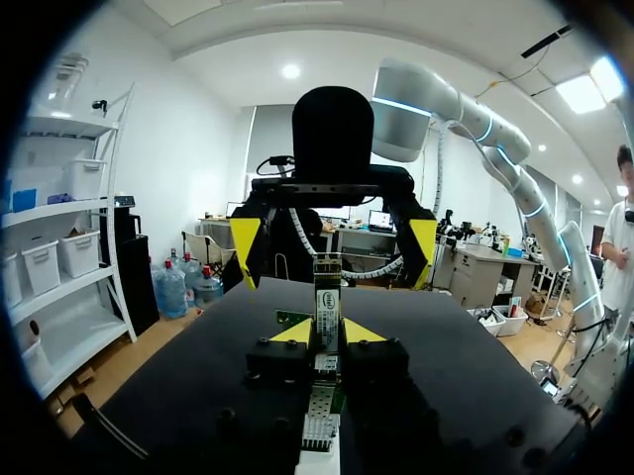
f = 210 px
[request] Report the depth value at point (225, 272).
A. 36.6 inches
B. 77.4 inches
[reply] B
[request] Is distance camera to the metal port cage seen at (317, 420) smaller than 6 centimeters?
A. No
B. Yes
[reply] A
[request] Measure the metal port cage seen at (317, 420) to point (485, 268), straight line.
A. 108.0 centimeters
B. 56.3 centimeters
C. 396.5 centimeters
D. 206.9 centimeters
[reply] D
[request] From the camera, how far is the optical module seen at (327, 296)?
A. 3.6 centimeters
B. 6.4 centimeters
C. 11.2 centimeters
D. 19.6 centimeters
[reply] C
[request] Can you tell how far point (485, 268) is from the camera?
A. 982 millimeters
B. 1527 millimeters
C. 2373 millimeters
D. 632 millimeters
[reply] B
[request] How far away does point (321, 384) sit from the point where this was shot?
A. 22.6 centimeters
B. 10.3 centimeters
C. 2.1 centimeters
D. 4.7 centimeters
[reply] B
